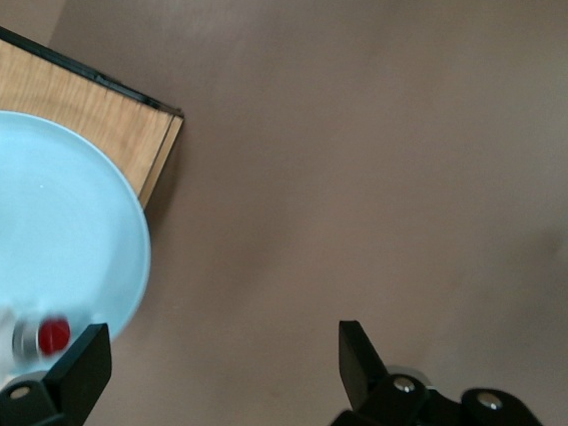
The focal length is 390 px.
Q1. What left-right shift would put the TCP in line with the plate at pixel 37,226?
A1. Left: 139 millimetres.

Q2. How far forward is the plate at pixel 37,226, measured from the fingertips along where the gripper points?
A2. Roughly 113 millimetres.

